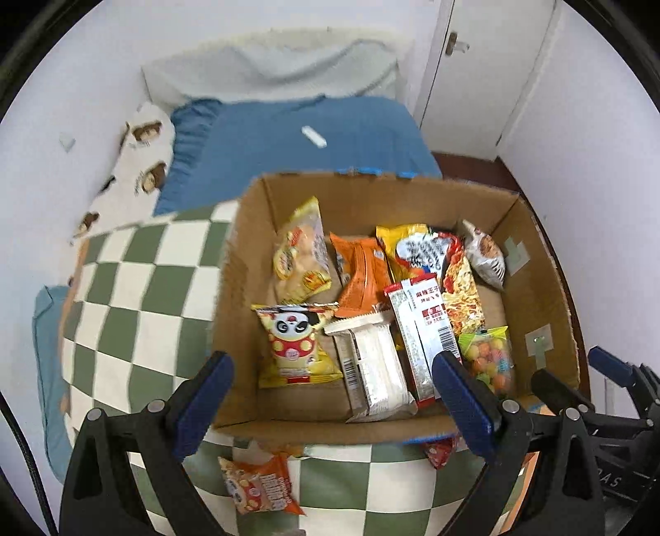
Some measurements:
1. Estimate the real-world distance between the orange packet @ [259, 486] and the white wafer pack @ [380, 371]. Give it in centimeters. Number only.
17.5
2. What depth would a depth sensor at the camera report for the open cardboard box @ [247, 230]? Give it in centimeters. Number only.
24.5
3. How far into the scene is the orange packet @ [259, 486], counting from the camera? Give it in centimeters. Number only.
18.4
4. Looking at this photo, what's the depth of the bear-print pillow @ [140, 164]? Give it in centimeters. Number only.
79.0
5. Who is nearer to the camera, the panda packet @ [295, 342] or the white pillow @ [272, 69]?
panda packet
6. Where along the depth axis is the white wafer pack @ [380, 371], counting from the camera? Give it in centimeters. Number only.
23.2
7. Compared with the spot at [486, 105], is the green-and-white checked cover @ [136, 313] farther from the camera?
No
8. How much is the distance from the panda packet @ [295, 342] to the white pillow @ [272, 69]? Give it in centimeters. Number only.
144.7
